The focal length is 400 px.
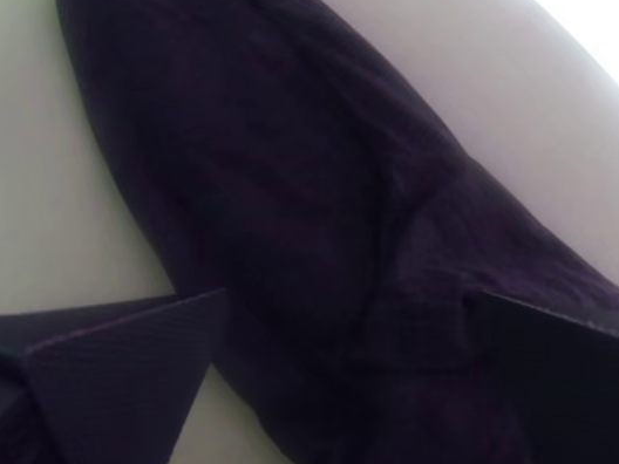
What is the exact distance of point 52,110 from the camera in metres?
0.21

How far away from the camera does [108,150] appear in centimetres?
20.3

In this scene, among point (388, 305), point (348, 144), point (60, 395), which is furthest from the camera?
point (348, 144)

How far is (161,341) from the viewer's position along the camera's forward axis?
0.08 meters

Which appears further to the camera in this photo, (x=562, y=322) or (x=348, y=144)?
(x=348, y=144)

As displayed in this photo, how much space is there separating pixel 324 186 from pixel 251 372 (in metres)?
0.09

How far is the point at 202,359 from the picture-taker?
0.10 m

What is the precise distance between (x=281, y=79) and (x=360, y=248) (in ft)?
0.34

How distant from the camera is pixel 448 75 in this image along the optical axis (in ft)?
0.75

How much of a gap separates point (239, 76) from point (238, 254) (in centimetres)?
9.9

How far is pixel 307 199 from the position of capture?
0.615 feet

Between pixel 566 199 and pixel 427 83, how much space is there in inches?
4.46

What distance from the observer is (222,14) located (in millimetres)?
219

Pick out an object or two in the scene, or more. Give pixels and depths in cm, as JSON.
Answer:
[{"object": "shirt", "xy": [262, 140], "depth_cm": 19.5}]

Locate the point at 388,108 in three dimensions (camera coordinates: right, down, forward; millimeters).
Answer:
(40, -64, 198)

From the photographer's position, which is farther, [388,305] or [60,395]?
[388,305]

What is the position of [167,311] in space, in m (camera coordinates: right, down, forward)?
(-0.029, 0.016, 0.078)

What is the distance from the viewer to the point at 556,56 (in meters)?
0.24
